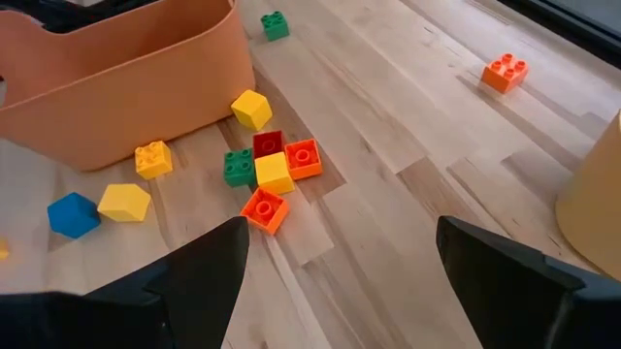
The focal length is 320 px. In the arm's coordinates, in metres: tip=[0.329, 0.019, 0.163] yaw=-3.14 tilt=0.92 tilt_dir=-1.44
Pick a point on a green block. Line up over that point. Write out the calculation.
Green block: pixel (273, 20)
Spot straight below the gripper: (365, 307)
Error right in the image ≈ -0.097 m
Error up in the image ≈ 0.370 m
Image right, in the arm's axes = (cos(yaw), sin(yaw)) = (cos(-3.14), sin(-3.14)) = (-1.000, -0.002)
Image up, in the arm's axes = (-sin(yaw), cos(yaw)) = (0.002, -1.000)
Move = error right × image right + error up × image up = -0.097 × (-1.000, -0.002) + 0.370 × (0.002, -1.000) = (0.098, -0.370) m
New position = tip + move = (0.329, 0.019) + (0.098, -0.370) = (0.427, -0.351) m
Distance to move = √(0.098² + (-0.370)²) = 0.383 m
Lined up before moving (within 0.02 m)? 0.383 ≥ 0.02, so no
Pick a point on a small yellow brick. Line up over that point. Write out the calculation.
Small yellow brick: pixel (275, 180)
Spot straight below the gripper: (365, 307)
Error right in the image ≈ -0.075 m
Error up in the image ≈ 0.108 m
Image right, in the arm's axes = (cos(yaw), sin(yaw)) = (cos(-3.14), sin(-3.14)) = (-1.000, -0.002)
Image up, in the arm's axes = (-sin(yaw), cos(yaw)) = (0.002, -1.000)
Move = error right × image right + error up × image up = -0.075 × (-1.000, -0.002) + 0.108 × (0.002, -1.000) = (0.075, -0.108) m
New position = tip + move = (0.329, 0.019) + (0.075, -0.108) = (0.404, -0.089) m
Distance to move = √(0.075² + (-0.108)²) = 0.131 m
Lined up before moving (within 0.02 m)? 0.131 ≥ 0.02, so no
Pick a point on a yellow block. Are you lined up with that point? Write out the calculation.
Yellow block: pixel (123, 204)
Spot straight below the gripper: (365, 307)
Error right in the image ≈ -0.224 m
Error up in the image ≈ 0.092 m
Image right, in the arm's axes = (cos(yaw), sin(yaw)) = (cos(-3.14), sin(-3.14)) = (-1.000, -0.002)
Image up, in the arm's axes = (-sin(yaw), cos(yaw)) = (0.002, -1.000)
Move = error right × image right + error up × image up = -0.224 × (-1.000, -0.002) + 0.092 × (0.002, -1.000) = (0.224, -0.092) m
New position = tip + move = (0.329, 0.019) + (0.224, -0.092) = (0.553, -0.073) m
Distance to move = √(0.224² + (-0.092)²) = 0.242 m
Lined up (within 0.02 m)? 0.242 ≥ 0.02, so no
